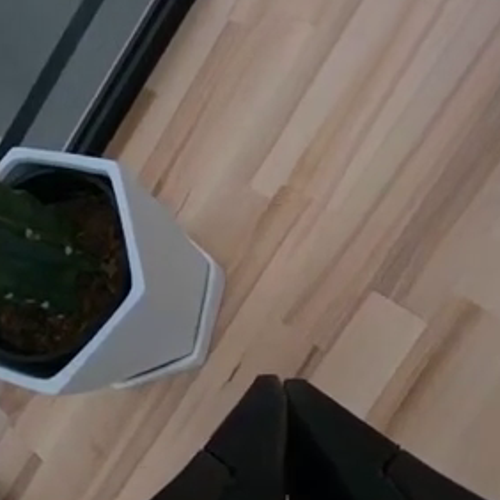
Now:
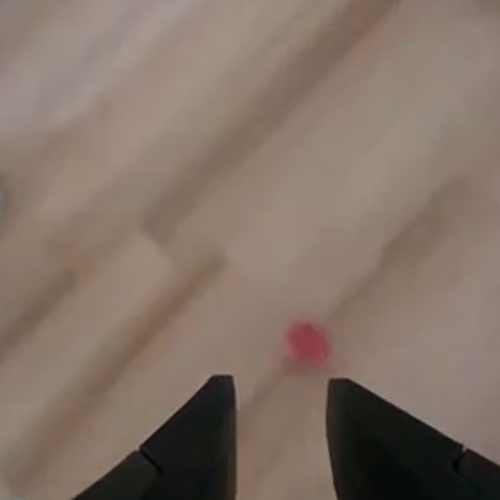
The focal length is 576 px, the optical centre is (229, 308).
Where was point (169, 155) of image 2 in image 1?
[389, 206]
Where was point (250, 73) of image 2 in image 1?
[459, 99]
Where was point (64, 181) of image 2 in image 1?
[283, 253]
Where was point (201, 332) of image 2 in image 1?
[469, 390]
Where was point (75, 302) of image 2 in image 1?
[325, 376]
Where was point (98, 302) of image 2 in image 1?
[349, 373]
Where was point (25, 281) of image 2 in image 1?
[268, 361]
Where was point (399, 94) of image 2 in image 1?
out of view
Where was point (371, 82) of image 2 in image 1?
out of view
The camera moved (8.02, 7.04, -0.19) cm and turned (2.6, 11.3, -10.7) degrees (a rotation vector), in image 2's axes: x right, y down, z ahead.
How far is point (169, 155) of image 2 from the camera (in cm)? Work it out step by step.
In image 1: (389, 206)
Lens distortion: small
With the camera's turn undone = (389, 206) rotated by (-2.6, -11.3, 10.7) degrees = (284, 256)
Disparity in x = 284 − 169 = 115 px
Pixels from centre = 284 − 229 = 55 px
Depth = (focal length × move right − pixels from centre × move ahead) ÷ disparity = (576 × 8.02 − 55 × (-0.19)) ÷ 115 = (4619.52 − (-10.45)) ÷ 115 = 4629.97 ÷ 115 = 40.3 cm
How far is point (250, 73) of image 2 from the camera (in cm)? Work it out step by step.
In image 1: (459, 99)
Lens distortion: small
With the camera's turn undone = (459, 99) rotated by (-2.6, -11.3, 10.7) degrees = (363, 172)
Disparity in x = 363 − 250 = 113 px
Pixels from centre = 363 − 229 = 134 px
Depth = (focal length × move right − pixels from centre × move ahead) ÷ disparity = (576 × 8.02 − 134 × (-0.19)) ÷ 113 = (4619.52 − (-25.46)) ÷ 113 = 4644.98 ÷ 113 = 41.1 cm
